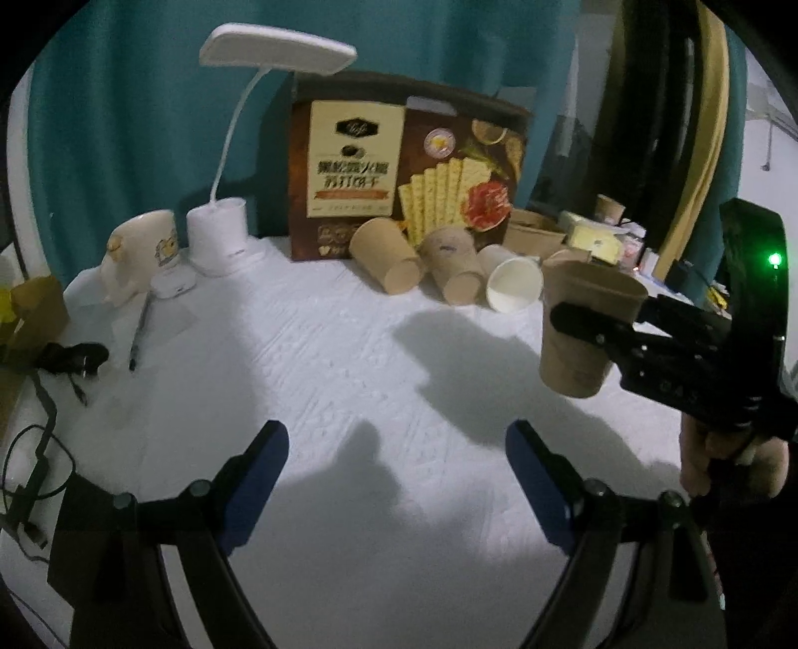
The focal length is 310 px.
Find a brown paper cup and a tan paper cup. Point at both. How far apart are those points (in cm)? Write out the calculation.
Brown paper cup: pixel (447, 251), depth ≈ 34.3 cm
Tan paper cup: pixel (380, 248), depth ≈ 33.9 cm
Offset across the image ≈ 7.7 cm
Depth offset = 34.3 − 33.9 = 0.4 cm
Distance = √(offset across the image² + depth offset²) = √(7.7² + 0.4²) = 7.7 cm
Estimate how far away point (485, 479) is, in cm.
19.5
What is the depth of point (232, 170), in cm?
37.3
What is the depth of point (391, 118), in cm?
29.5
